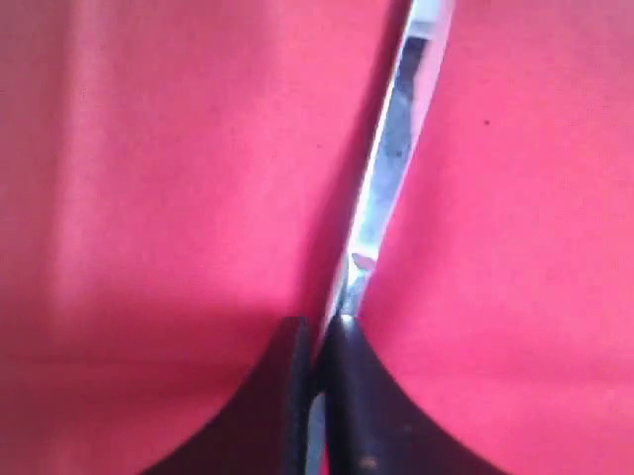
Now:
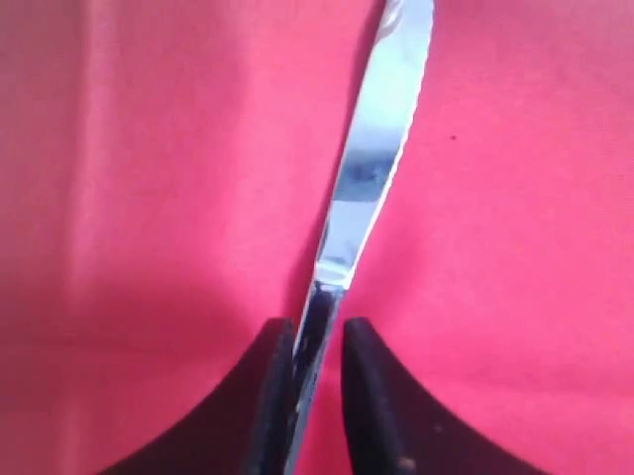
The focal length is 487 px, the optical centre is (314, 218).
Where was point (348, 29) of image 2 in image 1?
out of view
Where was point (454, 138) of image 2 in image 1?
[487, 122]
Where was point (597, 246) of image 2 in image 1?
[623, 239]
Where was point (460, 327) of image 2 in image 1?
[489, 325]
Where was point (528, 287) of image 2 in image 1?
[557, 282]
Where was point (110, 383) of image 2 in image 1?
[106, 401]
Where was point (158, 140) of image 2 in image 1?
[159, 121]
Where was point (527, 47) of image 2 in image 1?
[558, 28]
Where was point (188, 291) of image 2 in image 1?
[197, 294]
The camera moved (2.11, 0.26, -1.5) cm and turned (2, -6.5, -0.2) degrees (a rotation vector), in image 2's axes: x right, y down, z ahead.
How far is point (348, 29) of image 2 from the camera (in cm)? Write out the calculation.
Same point in image 1: out of view, so can't triangulate
Depth ≈ 14.5 cm
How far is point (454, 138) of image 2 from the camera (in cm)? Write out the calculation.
Same point in image 1: (487, 122)
Lens distortion: small
Without the rotation = (487, 122) rotated by (-2, 6.5, 0.2) degrees = (551, 136)
Shift in x = 551 - 454 = 97 px
Pixels from centre = 551 - 314 = 237 px
Depth = (focal length × move right - pixels from centre × move ahead) / shift = (487 × 2.11 - 237 × (-1.5)) / 97 = (1027.57 - (-355.5)) / 97 = 1383.07 / 97 = 14.3 cm
